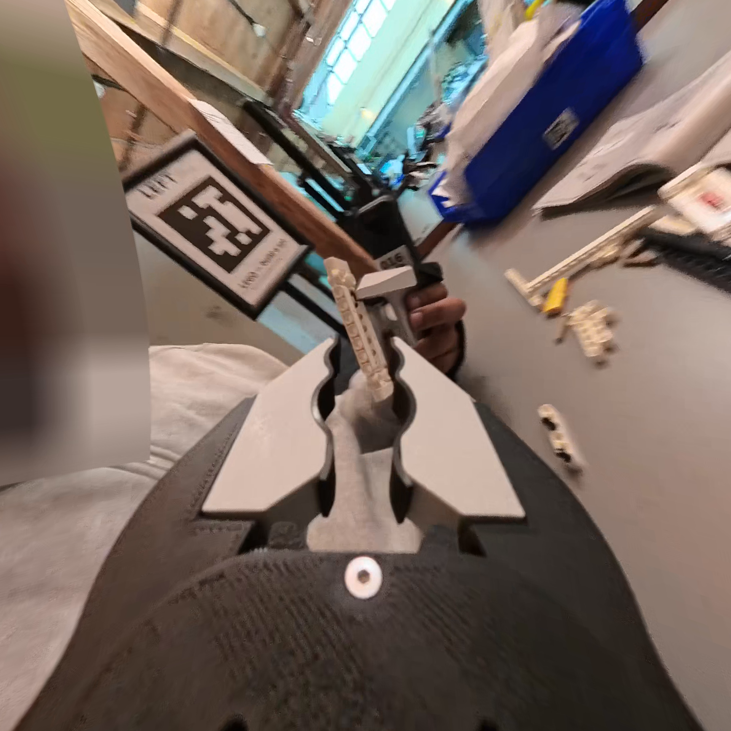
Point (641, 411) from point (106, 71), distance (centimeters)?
About 247.6 cm.
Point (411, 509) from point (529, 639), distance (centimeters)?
About 3.3 cm.
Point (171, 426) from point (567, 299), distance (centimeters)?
About 35.1 cm.
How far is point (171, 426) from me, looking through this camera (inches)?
9.8 in.
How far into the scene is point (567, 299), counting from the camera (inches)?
Roughly 10.6 in.
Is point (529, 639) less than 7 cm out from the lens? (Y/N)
Y
